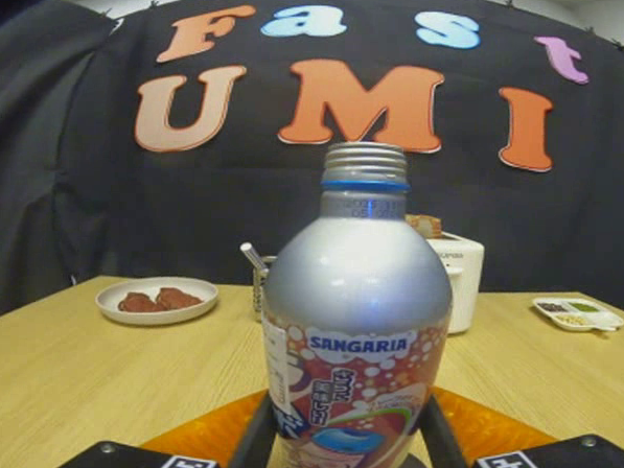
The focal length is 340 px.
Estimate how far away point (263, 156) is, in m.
0.732
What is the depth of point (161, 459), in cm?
7.3
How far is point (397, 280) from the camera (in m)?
0.096
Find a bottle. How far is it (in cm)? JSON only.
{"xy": [357, 295], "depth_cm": 9.3}
